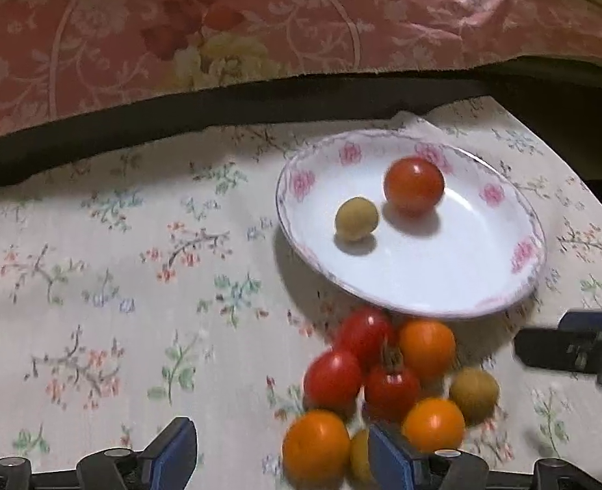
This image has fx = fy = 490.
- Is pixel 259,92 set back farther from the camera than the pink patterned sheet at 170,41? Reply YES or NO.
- YES
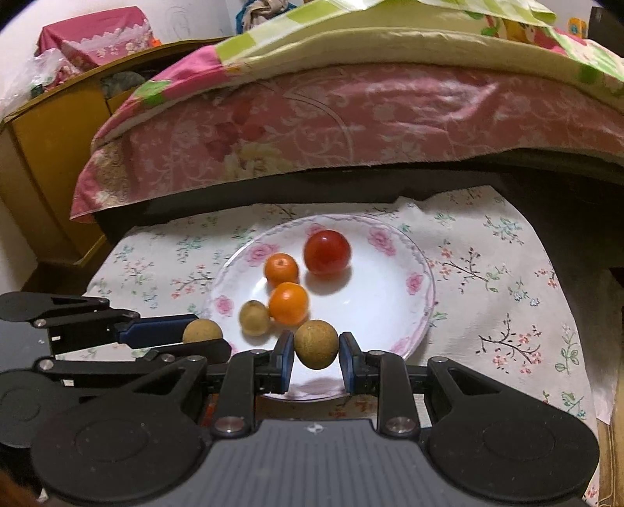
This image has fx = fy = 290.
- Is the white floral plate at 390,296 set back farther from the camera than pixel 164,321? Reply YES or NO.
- YES
